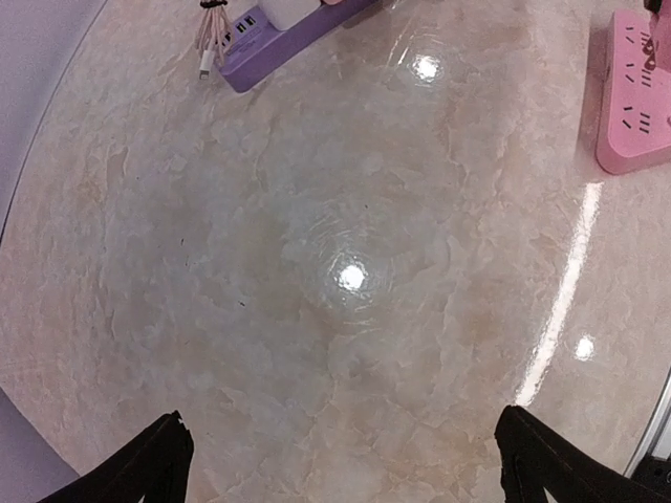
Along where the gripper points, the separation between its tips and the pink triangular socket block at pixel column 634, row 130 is 139 millimetres.
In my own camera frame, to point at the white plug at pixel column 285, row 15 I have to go up.
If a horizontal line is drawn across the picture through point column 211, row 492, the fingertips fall above it.
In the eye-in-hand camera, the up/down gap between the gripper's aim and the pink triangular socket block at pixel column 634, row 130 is 80 millimetres up.
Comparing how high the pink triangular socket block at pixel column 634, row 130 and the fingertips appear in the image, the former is higher.
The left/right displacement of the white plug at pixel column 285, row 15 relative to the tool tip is 38 millimetres left.
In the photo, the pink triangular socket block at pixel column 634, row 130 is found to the right of the gripper.
